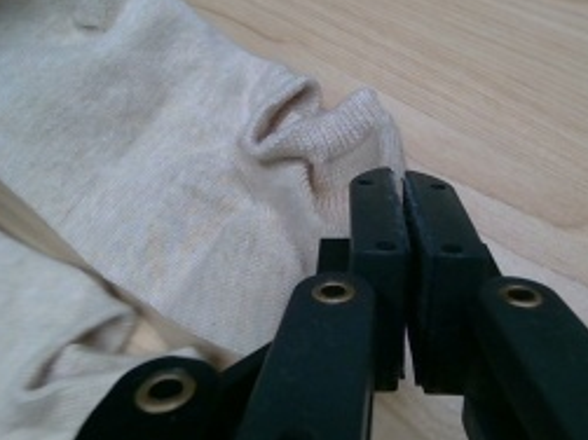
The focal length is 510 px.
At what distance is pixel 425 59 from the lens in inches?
7.17

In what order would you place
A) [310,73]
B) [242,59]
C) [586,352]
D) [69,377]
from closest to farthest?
[586,352] < [69,377] < [242,59] < [310,73]

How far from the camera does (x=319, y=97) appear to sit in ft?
0.503

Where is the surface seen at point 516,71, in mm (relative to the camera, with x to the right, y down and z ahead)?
(80, -54, 173)

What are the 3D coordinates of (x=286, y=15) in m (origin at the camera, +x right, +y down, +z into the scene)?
(-0.002, -0.084, 0.207)

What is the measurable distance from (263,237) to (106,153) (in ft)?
0.197

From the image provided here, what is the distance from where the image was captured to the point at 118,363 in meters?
0.113

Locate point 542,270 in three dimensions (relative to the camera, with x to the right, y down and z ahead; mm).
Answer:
(68, 14, 132)

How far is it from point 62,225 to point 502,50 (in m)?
0.158

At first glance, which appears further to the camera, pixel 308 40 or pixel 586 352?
pixel 308 40

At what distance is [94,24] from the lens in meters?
0.166

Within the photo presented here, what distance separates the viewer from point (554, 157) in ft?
0.495

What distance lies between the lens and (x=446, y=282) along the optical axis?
0.075 meters

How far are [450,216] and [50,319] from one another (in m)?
0.113

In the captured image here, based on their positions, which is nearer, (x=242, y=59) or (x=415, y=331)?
(x=415, y=331)

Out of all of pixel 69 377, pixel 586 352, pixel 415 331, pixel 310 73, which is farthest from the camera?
pixel 310 73

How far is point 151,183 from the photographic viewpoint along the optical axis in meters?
0.144

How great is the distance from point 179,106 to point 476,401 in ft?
0.400

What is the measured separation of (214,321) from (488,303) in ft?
0.208

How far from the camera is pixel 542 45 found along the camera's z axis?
0.583 ft

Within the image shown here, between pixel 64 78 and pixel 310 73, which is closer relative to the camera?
pixel 64 78

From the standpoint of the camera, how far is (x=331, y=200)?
0.127 metres

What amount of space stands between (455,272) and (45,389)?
0.320ft
